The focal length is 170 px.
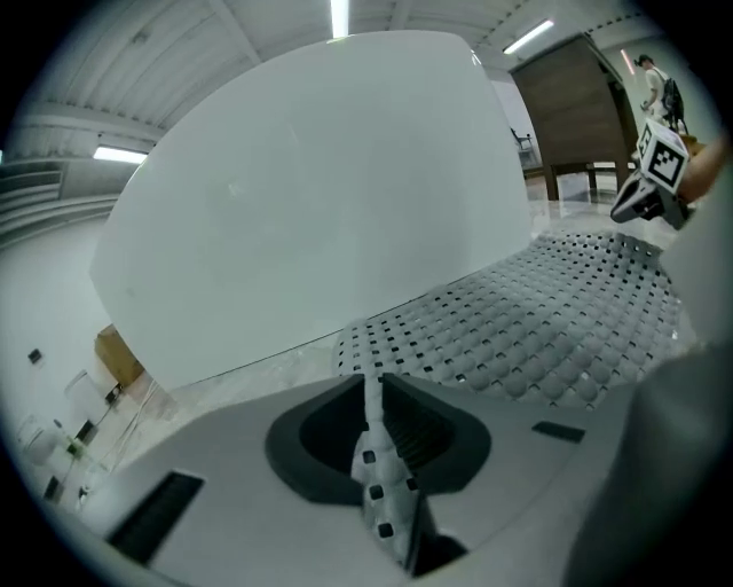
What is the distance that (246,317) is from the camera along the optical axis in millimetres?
321

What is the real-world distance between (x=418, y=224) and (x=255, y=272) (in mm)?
315

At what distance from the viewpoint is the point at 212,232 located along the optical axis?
253 mm

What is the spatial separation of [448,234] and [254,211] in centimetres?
35.8

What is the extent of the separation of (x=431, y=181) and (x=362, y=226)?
15.3cm

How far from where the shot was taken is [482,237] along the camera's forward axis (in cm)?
31.9

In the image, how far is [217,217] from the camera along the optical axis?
0.802ft

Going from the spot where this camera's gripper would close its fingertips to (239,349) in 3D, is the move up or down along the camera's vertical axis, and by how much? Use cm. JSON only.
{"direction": "down", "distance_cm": 8.2}

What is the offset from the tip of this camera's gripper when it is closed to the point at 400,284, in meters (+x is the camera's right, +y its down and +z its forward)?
(0.053, -0.067, 0.225)

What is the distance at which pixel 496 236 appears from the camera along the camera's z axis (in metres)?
0.322

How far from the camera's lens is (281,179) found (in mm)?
246

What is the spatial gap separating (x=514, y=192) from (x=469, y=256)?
0.659 ft

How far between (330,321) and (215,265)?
263 mm

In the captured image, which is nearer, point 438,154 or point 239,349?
point 438,154

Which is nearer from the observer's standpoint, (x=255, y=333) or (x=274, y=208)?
(x=274, y=208)

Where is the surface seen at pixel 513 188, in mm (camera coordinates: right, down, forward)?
(329, -236, 290)

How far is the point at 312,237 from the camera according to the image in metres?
0.284

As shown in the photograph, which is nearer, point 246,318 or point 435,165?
point 435,165

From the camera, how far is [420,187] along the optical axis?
0.278m

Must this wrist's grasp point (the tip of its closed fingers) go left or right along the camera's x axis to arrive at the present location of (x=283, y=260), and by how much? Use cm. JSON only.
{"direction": "left", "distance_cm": 16.2}

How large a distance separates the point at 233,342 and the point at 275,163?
1.270 feet

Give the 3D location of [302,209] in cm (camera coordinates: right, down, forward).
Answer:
(-11.3, -14.1, 26.8)

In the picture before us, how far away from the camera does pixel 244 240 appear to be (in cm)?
26.8

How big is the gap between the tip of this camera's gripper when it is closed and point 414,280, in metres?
0.252

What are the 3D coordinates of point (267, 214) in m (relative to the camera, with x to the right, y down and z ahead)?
(-0.176, -0.134, 0.260)
